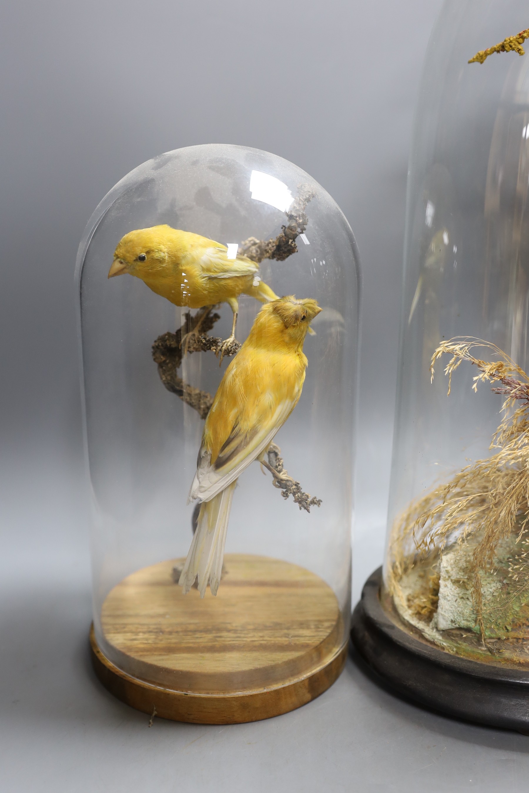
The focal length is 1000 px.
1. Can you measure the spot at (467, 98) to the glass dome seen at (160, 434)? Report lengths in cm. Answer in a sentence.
The segment joining the spot at (467, 98) and the glass dome seen at (160, 434) has a length of 20.9 centimeters.
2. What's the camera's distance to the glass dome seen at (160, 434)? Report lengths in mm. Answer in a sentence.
Measured from the camera, the glass dome seen at (160, 434) is 471 millimeters away.
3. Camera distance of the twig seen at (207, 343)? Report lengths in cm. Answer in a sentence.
The distance from the camera to the twig seen at (207, 343) is 43.2 centimeters.
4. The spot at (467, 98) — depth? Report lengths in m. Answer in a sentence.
The distance between the lens and the spot at (467, 98) is 0.457 meters.
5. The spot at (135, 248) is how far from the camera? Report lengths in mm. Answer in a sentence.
In camera coordinates, the spot at (135, 248) has a depth of 423 millimeters.
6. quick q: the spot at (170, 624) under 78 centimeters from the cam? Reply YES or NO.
YES
